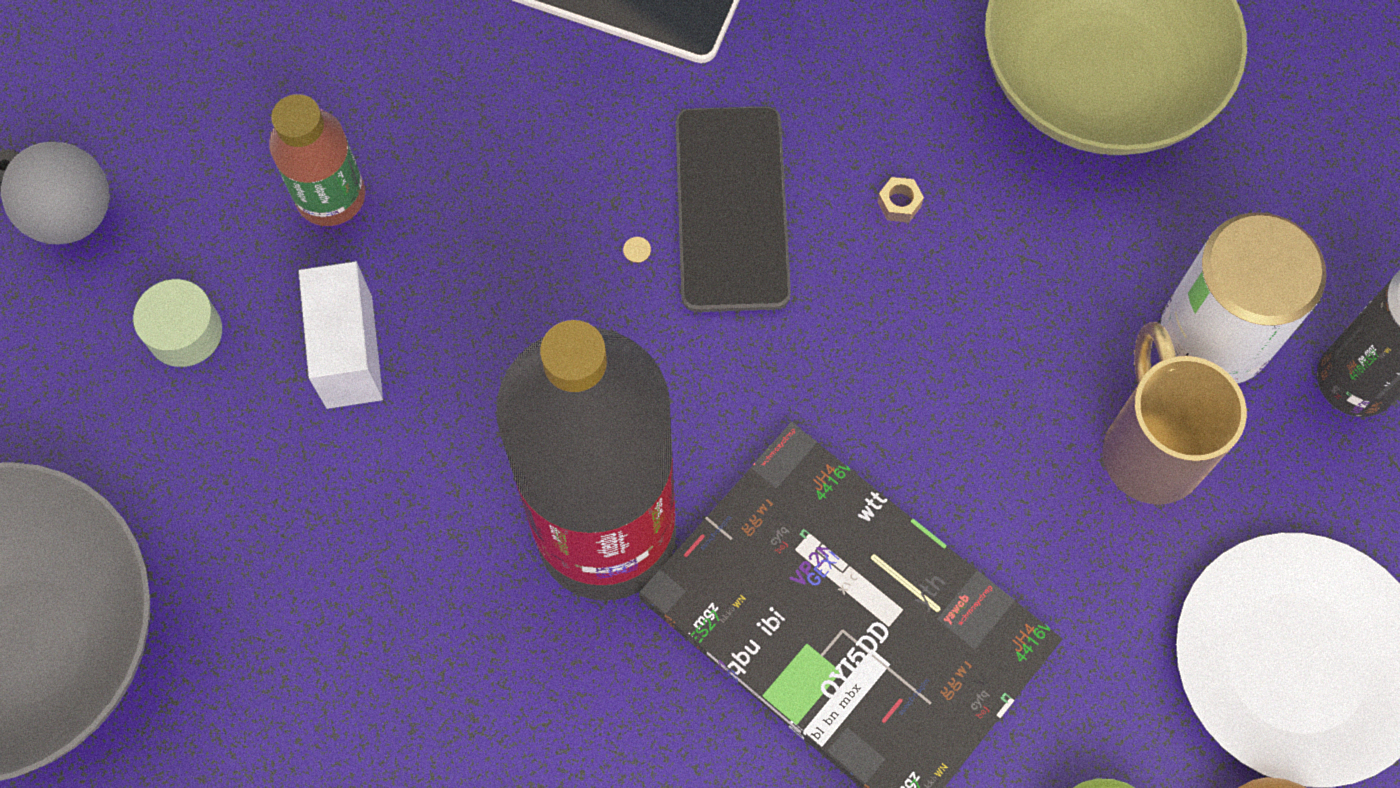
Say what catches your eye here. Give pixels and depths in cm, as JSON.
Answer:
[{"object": "book", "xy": [849, 619], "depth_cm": 106.9}]

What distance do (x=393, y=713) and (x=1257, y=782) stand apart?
510 millimetres

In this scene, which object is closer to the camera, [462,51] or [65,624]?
[65,624]

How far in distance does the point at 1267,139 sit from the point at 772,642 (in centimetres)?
49.3

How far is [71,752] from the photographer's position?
1.059 m

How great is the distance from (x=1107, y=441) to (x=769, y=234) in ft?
0.846

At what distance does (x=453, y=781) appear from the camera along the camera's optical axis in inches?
41.45

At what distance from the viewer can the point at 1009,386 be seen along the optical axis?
1.140 m

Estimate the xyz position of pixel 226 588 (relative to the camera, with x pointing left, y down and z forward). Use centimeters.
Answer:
(29.5, 12.1, 109.4)

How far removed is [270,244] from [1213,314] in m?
0.610

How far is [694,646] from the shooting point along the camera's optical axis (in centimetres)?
108.1

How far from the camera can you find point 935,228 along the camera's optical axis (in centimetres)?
118.0

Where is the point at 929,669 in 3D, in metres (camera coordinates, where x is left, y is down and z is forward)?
(-0.138, 0.166, 1.058)

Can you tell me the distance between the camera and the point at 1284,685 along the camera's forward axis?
3.507ft

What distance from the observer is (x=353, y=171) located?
1.149m

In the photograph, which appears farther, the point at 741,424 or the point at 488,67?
the point at 488,67

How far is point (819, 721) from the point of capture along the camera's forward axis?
1048 millimetres

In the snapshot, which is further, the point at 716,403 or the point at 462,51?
the point at 462,51
